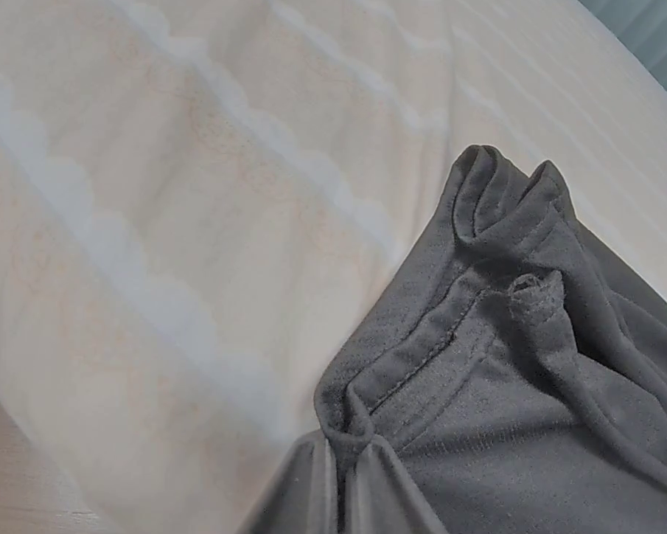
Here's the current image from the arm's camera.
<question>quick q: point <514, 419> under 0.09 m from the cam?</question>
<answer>no</answer>
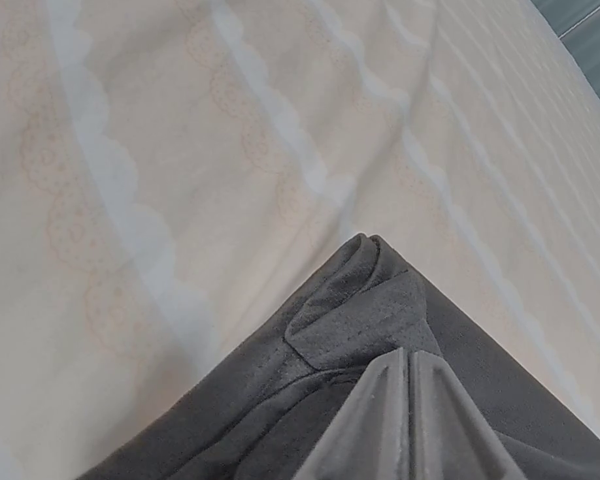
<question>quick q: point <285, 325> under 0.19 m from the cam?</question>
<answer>yes</answer>
